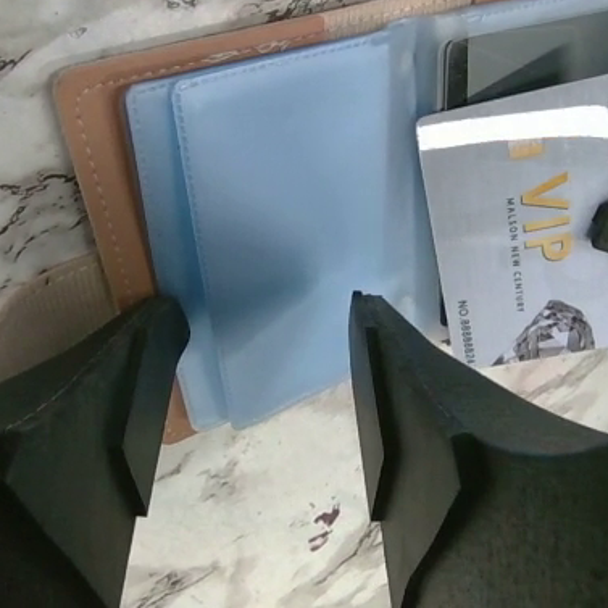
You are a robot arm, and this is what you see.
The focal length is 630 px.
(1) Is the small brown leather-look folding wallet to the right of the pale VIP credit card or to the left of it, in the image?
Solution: left
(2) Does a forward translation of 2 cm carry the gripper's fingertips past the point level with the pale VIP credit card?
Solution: No
